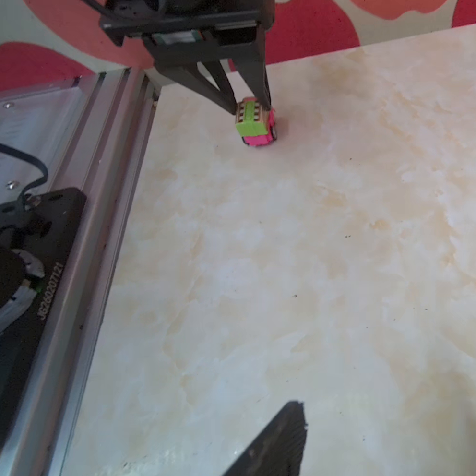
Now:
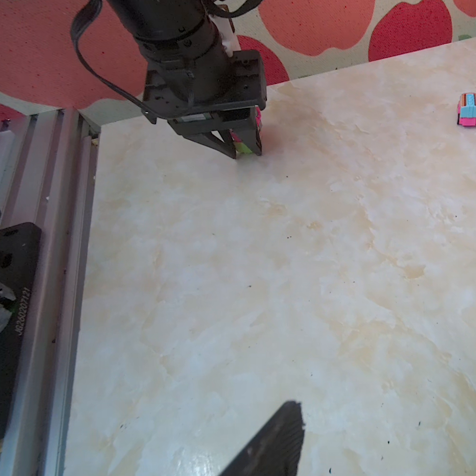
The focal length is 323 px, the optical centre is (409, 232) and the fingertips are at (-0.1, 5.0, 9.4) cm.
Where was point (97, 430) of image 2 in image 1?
[99, 463]
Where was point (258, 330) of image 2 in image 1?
[301, 360]
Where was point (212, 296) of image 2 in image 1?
[250, 302]
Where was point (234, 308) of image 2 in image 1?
[274, 323]
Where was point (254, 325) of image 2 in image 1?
[296, 351]
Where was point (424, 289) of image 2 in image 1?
out of view
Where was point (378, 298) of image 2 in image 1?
[459, 339]
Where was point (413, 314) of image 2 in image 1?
out of view
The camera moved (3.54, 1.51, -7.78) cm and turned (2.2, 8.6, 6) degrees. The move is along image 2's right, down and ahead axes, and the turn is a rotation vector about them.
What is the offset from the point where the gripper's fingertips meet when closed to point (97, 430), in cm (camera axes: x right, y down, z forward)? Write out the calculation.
Match in image 1: (99, 463)
Lens distortion: small
With the camera's turn undone = (99, 463) rotated by (-2.2, -8.6, -6) degrees = (10, 568)
Disparity in y = 568 − 430 = 138 px
Pixels from centre = 568 − 232 = 336 px
Depth = (focal length × move down − pixels from centre × move ahead) / disparity = (323 × 1.51 − 336 × (-7.78)) / 138 = (487.73 − (-2614.08)) / 138 = 3101.81 / 138 = 22.5 cm
Right of the camera ≈ -21.9 cm
Down from the camera ≈ 13.0 cm
From the fingertips = (right, down, depth) − fingertips = (-21.9, 13.0, 22.5) − (-0.1, 5.0, 9.4) = (-21.8, 8.0, 13.1) cm
Between the fingers? no
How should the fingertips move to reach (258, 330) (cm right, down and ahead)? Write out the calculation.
Match in image 1: (301, 360)
Lens distortion: small
With the camera's turn undone = (301, 360) rotated by (-2.2, -8.6, -6) degrees = (258, 397)
Disparity in y = 397 − 330 = 67 px
Pixels from centre = 397 − 232 = 165 px
Depth = (focal length × move down − pixels from centre × move ahead) / disparity = (323 × 1.51 − 165 × (-7.78)) / 67 = (487.73 − (-1283.7)) / 67 = 1771.43 / 67 = 26.4 cm
Right of the camera ≈ -12.4 cm
Down from the camera ≈ 7.5 cm
From the fingertips = (right, down, depth) − fingertips = (-12.4, 7.5, 26.4) − (-0.1, 5.0, 9.4) = (-12.3, 2.5, 17.0) cm
Between the fingers? no
